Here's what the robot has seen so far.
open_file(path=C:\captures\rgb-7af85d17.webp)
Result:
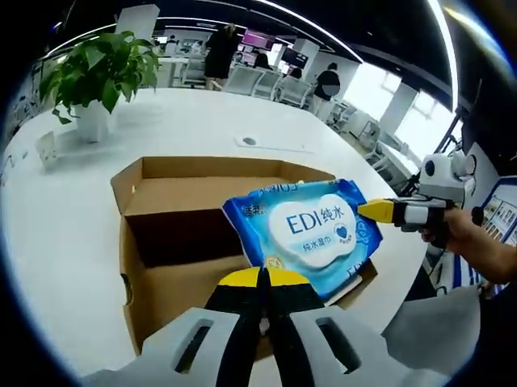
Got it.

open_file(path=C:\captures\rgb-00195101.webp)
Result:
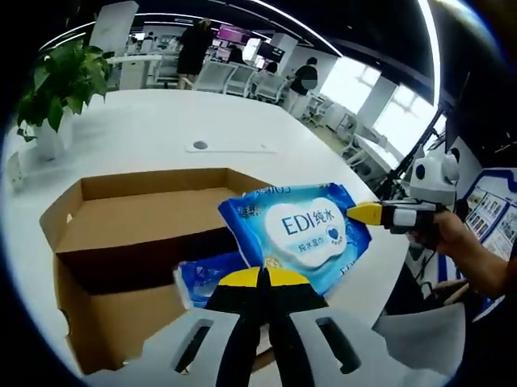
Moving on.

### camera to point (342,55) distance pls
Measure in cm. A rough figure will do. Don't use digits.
three hundred ninety-four centimetres

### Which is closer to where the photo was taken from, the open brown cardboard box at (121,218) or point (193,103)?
the open brown cardboard box at (121,218)

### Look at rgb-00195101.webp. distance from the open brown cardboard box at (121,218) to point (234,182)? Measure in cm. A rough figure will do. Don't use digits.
twenty centimetres

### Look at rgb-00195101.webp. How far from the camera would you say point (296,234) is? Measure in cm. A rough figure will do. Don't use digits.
fifteen centimetres

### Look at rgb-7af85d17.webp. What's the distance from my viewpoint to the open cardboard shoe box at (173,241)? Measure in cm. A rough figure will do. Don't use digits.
eighteen centimetres

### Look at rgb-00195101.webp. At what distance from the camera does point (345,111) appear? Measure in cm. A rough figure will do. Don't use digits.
four hundred thirty-one centimetres

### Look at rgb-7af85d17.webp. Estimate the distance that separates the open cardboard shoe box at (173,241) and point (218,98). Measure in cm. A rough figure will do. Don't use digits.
seventy-eight centimetres

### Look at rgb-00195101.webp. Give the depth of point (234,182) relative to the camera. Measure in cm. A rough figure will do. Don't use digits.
thirty-one centimetres

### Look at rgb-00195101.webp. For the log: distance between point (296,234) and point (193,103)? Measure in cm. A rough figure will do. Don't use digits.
seventy-two centimetres

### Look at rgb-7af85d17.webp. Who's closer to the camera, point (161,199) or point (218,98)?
point (161,199)

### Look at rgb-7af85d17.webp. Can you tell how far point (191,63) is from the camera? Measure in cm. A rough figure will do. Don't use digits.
two hundred one centimetres

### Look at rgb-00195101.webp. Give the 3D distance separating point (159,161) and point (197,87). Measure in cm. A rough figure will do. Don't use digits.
one hundred seventy-seven centimetres

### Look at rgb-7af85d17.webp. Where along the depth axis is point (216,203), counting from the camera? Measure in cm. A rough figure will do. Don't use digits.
nineteen centimetres

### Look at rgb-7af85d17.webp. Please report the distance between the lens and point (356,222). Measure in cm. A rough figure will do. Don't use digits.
eighteen centimetres

